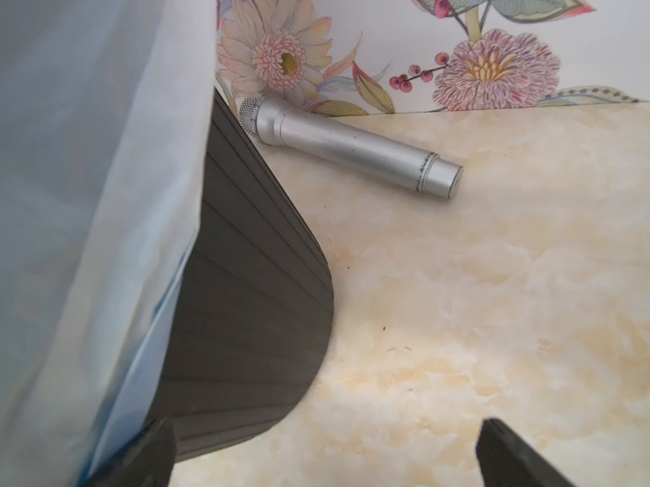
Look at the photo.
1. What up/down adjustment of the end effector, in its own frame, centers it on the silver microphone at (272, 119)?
up by 5.9 centimetres
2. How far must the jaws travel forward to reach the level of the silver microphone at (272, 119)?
28.0 centimetres
